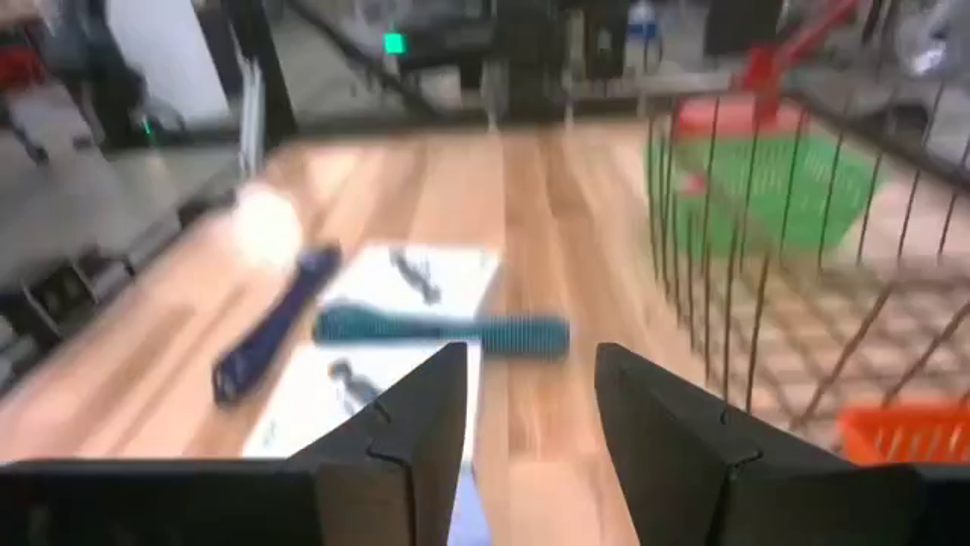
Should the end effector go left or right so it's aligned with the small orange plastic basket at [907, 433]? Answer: right
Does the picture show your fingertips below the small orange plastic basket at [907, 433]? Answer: no
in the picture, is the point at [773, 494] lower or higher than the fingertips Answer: lower
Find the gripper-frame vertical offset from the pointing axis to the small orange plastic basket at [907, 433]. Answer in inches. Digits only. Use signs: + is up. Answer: -2.4
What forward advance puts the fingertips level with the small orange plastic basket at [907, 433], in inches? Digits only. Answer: 1.9
